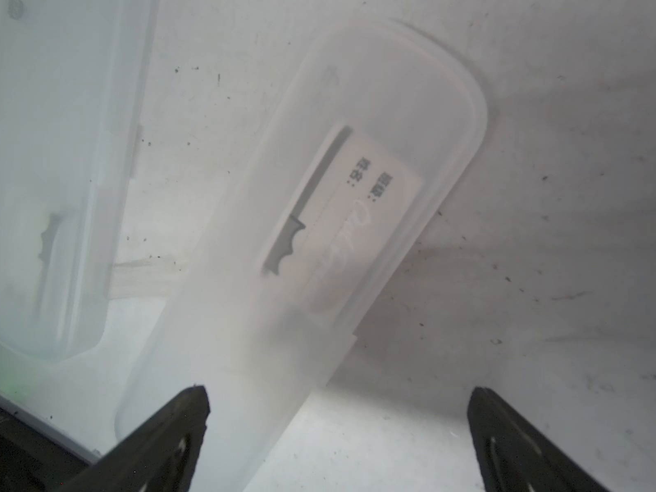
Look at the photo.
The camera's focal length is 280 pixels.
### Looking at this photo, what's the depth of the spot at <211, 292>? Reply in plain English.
The distance between the lens and the spot at <211, 292> is 14.1 cm.

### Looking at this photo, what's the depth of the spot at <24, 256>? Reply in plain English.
The distance between the lens and the spot at <24, 256> is 17.3 cm.

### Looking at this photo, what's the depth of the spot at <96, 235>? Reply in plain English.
The distance between the lens and the spot at <96, 235> is 15.7 cm.

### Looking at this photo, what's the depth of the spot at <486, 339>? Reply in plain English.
The distance between the lens and the spot at <486, 339> is 10.8 cm.

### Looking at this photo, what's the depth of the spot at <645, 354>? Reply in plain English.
The distance between the lens and the spot at <645, 354> is 9.3 cm.

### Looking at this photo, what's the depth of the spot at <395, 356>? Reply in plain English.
The distance between the lens and the spot at <395, 356> is 11.9 cm.

